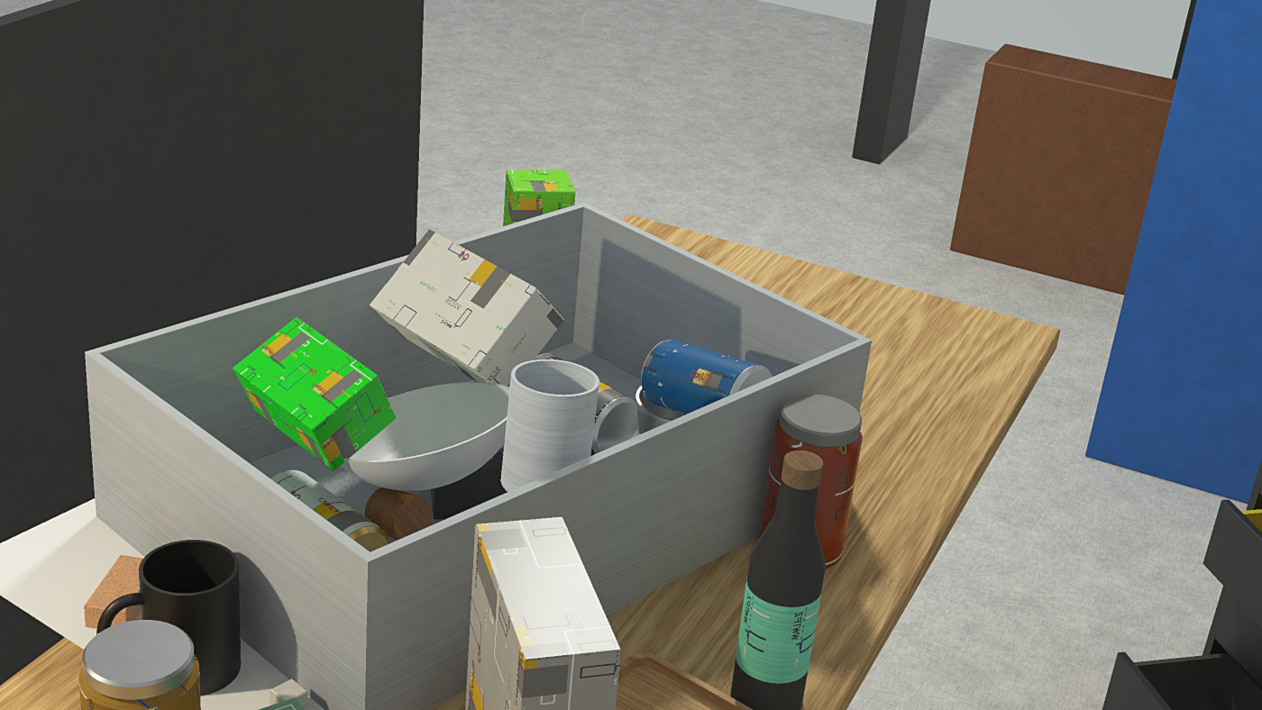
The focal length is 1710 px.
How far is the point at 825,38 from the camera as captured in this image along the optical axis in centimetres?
577.8

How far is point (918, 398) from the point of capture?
1907mm

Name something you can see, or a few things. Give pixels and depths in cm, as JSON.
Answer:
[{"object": "mug", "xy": [192, 610], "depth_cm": 131.9}, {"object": "bowl", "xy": [434, 431], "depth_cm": 159.8}]

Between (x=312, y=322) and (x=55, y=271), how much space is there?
12.90 inches

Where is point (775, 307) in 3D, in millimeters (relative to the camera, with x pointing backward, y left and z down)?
(-1707, -144, -47)

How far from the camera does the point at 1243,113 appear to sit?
301.7 cm

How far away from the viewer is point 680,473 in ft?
4.904

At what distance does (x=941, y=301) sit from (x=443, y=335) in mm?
785

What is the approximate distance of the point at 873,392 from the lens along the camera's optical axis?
191.1 cm

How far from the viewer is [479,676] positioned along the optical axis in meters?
1.252

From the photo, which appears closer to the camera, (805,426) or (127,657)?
(127,657)

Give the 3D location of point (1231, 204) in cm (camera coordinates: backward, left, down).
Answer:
(-308.8, -108.2, -27.0)

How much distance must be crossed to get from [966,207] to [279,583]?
3101 mm

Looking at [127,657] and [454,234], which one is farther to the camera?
[454,234]

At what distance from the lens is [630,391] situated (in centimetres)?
185.6

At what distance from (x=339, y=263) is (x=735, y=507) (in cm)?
91.2

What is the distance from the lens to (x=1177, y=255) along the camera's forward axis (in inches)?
124.67

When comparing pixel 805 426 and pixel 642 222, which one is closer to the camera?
pixel 805 426
